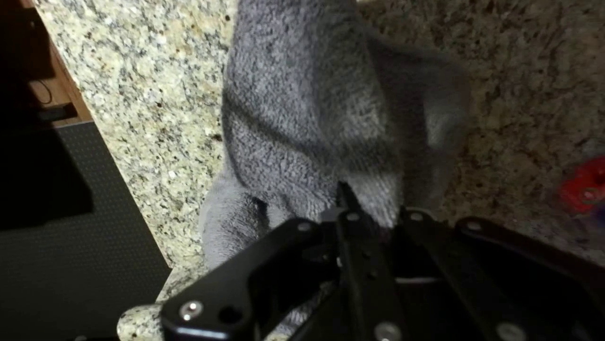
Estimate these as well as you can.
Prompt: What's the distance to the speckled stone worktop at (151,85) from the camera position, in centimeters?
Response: 34.9 centimeters.

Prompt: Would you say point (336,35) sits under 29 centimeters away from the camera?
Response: Yep.

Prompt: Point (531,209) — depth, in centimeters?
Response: 38.4 centimeters.

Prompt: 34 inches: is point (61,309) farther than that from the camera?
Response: Yep.

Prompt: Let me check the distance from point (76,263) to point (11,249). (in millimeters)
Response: 320 millimeters.

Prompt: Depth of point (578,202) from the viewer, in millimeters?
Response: 323 millimeters.

